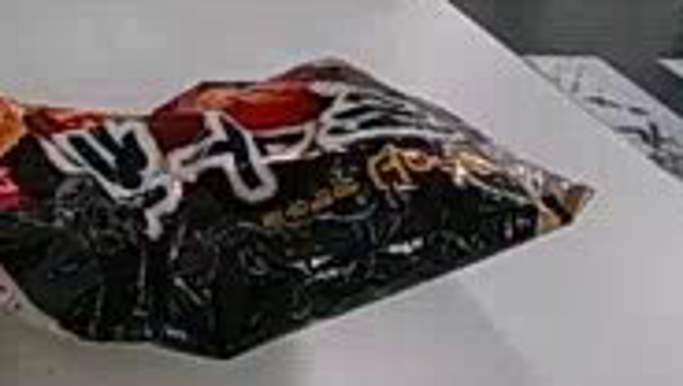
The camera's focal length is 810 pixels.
> Does pixel (131, 384) lie beyond 16 centimetres of the camera?
Yes.
> Tell me the distance from the camera to pixel (543, 57). Use cm.
About 287.3 centimetres.
> is pixel (632, 332) more distant from the lens than pixel (677, 57)
No.
> Is the separation between pixel (94, 64) and the camera under 80 centimetres?
Yes.
> In this picture, how far from the camera is pixel (603, 90) (cm)?
About 280.4 centimetres.
> Tell me the distance from the camera to pixel (31, 358). Use cm.
About 23.6 centimetres.
